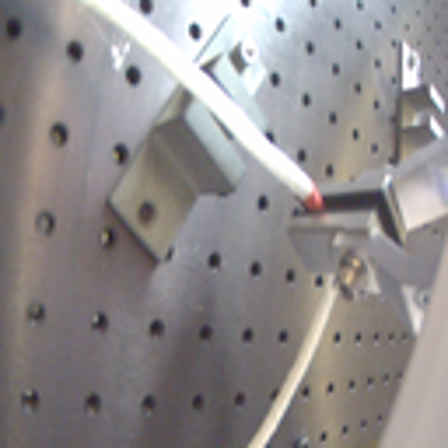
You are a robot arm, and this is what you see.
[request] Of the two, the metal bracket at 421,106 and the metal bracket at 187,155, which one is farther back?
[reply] the metal bracket at 421,106
